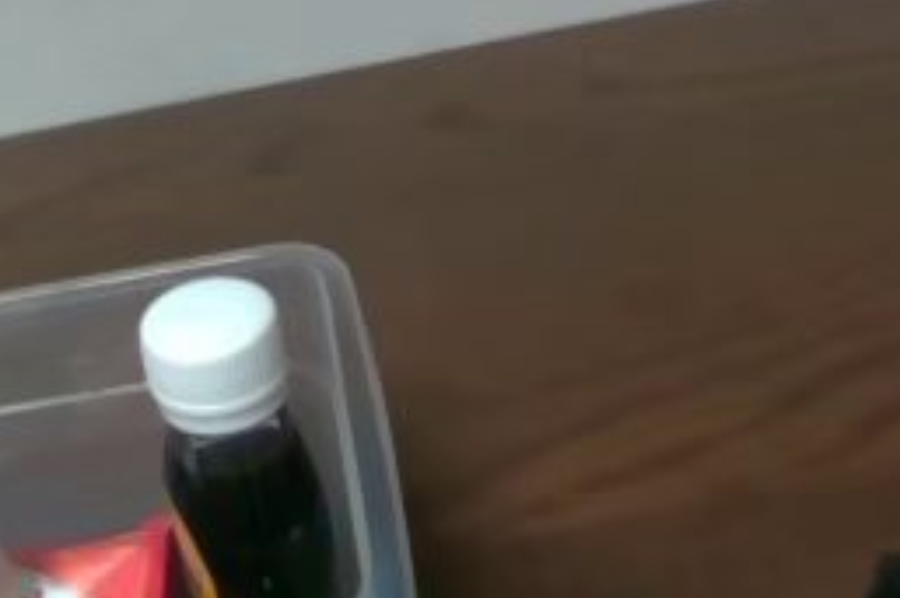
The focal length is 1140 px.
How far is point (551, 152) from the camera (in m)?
0.487
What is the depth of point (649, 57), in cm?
54.9
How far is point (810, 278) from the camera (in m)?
0.385
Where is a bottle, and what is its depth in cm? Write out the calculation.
Location: (236, 477)
Edges: (166, 485), (305, 450)
Apparent span = √((305 − 166)² + (485 − 450)²) = 143 px
Physical span ≈ 2.9 cm
Distance = focal length × physical span / apparent span = 1140 × 2.9 / 143 = 23.1 cm
